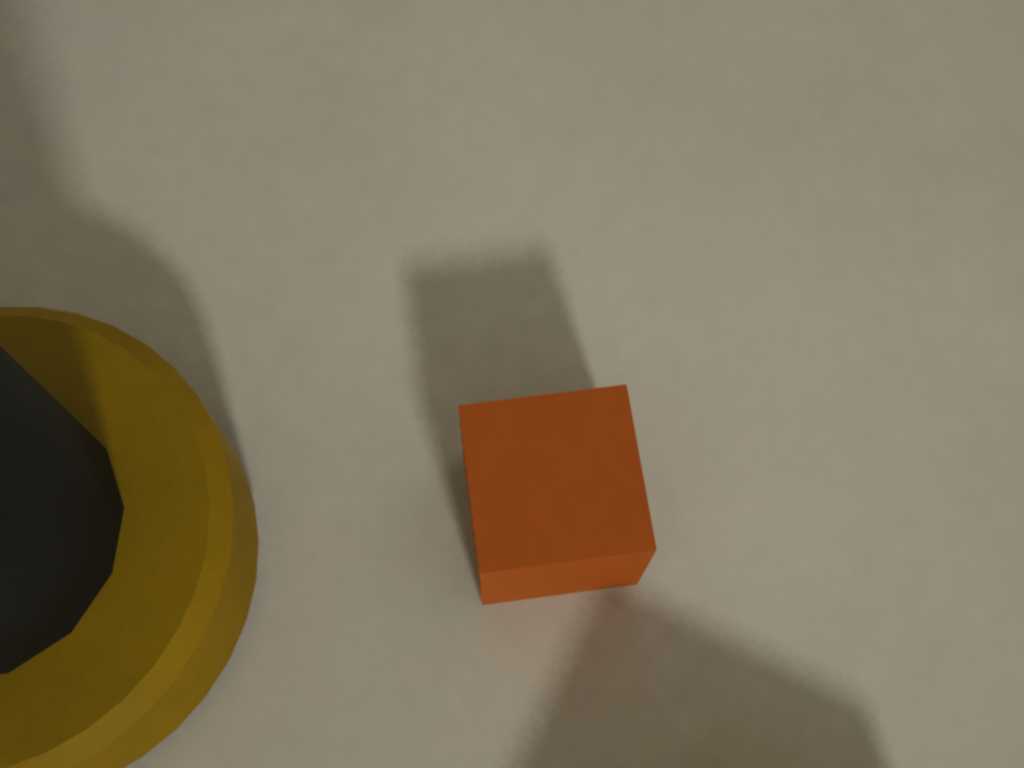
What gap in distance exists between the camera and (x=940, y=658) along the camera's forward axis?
26.5 cm

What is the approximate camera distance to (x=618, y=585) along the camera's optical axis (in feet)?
0.88

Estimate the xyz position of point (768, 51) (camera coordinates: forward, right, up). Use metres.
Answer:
(0.323, 0.070, 0.091)

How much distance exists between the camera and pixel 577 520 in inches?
9.41

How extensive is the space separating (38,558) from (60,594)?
17mm

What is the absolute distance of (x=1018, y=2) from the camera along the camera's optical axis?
33.0 centimetres

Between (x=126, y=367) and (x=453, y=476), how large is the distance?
0.08 m

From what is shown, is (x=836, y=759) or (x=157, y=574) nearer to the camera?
(x=157, y=574)

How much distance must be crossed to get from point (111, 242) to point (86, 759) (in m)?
0.13

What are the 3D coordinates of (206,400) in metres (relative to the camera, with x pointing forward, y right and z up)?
(0.285, -0.074, -0.004)

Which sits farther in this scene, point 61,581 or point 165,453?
point 165,453

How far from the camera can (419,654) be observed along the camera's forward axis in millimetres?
265

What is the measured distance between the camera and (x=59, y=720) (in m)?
0.23

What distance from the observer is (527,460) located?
0.24 metres

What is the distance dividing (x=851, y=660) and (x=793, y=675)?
1.4 centimetres

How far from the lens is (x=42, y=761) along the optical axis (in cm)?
22.4

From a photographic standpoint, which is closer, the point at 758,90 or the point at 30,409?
the point at 30,409

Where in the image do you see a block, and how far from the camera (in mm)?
(556, 494), 241 mm
